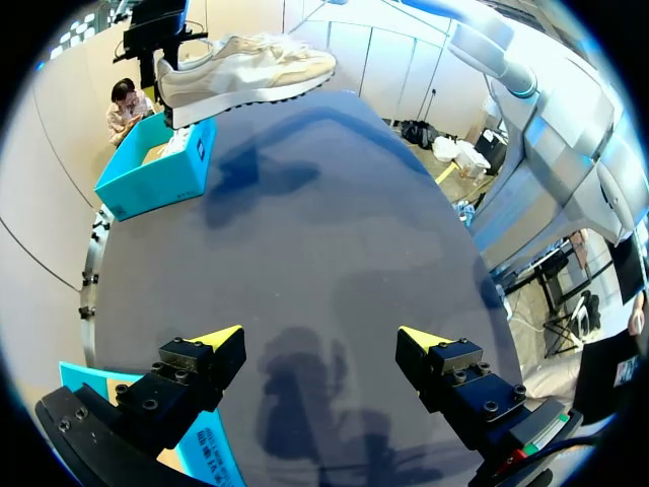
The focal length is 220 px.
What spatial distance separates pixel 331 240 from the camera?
42.4cm

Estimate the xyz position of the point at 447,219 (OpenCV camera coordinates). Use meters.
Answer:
(0.327, -0.076, 0.488)

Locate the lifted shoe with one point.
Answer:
(243, 67)

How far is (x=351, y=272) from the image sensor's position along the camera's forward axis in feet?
1.289

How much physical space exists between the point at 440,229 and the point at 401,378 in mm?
353

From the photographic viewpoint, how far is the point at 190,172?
1.292 ft

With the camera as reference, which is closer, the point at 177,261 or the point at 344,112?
the point at 177,261

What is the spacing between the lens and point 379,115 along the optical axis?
2.050 meters

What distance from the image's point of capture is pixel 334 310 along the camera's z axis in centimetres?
35.4

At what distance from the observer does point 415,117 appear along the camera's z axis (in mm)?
2033

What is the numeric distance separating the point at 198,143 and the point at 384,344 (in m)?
0.605

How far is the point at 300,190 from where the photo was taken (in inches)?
19.17

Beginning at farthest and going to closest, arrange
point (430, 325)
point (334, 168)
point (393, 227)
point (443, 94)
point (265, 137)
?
point (443, 94), point (265, 137), point (334, 168), point (393, 227), point (430, 325)

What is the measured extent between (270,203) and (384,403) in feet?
1.498

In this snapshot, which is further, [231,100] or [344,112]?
[344,112]

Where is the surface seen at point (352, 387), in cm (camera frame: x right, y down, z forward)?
(4.8, 22.1, 29.0)

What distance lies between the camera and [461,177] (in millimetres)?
1932

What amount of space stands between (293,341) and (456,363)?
0.296m
